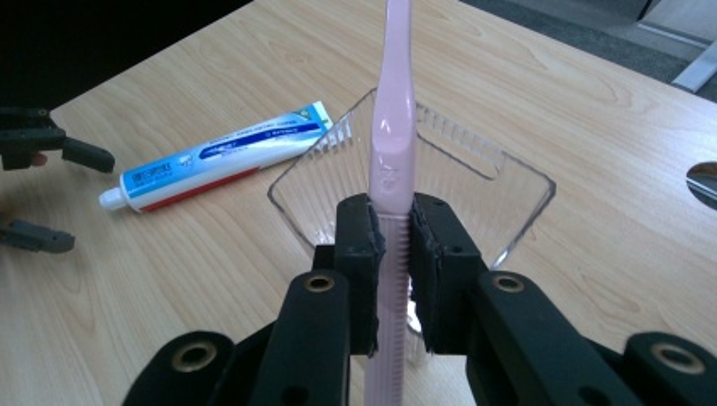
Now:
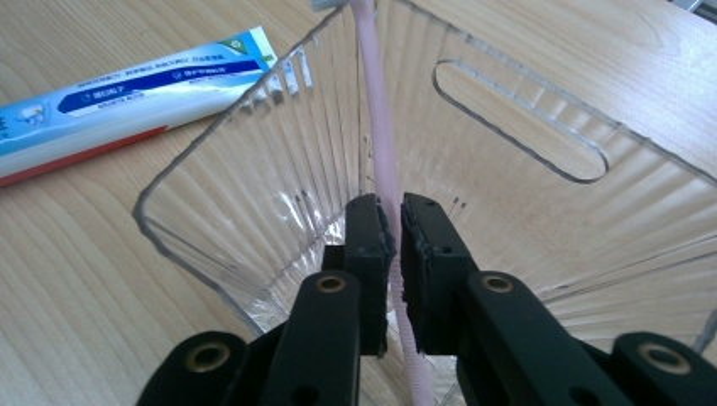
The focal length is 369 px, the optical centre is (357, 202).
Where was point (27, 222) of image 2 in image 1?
[174, 227]
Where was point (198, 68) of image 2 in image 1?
[280, 129]
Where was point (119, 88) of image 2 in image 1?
[233, 143]
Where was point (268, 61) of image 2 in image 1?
[325, 123]
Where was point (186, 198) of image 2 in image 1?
[288, 191]
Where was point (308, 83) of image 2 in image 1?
[348, 135]
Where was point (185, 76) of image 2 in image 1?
[272, 135]
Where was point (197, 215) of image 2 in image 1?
[291, 202]
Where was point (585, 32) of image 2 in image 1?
[556, 93]
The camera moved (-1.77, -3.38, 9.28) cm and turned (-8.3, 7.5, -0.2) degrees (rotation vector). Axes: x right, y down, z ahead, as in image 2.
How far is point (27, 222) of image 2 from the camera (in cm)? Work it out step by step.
In image 1: (174, 227)
Lens distortion: small
With the camera's turn undone = (174, 227) rotated by (8.3, -7.5, 0.2) degrees = (109, 172)
Shift in x = 109 - 27 = 82 px
Pixels from centre = 109 - 357 = -248 px
Depth = (focal length * move right - pixels from centre * move ahead) / shift = (369 * (-1.77) - (-248) * 9.28) / 82 = (-653.13 - (-2301.44)) / 82 = 1648.31 / 82 = 20.1 cm
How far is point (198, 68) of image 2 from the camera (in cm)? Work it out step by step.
In image 1: (280, 129)
Lens distortion: small
With the camera's turn undone = (280, 129) rotated by (8.3, -7.5, 0.2) degrees = (224, 67)
Shift in x = 224 - 198 = 26 px
Pixels from centre = 224 - 357 = -133 px
Depth = (focal length * move right - pixels from centre * move ahead) / shift = (369 * (-1.77) - (-133) * 9.28) / 26 = (-653.13 - (-1234.24)) / 26 = 581.11 / 26 = 22.4 cm
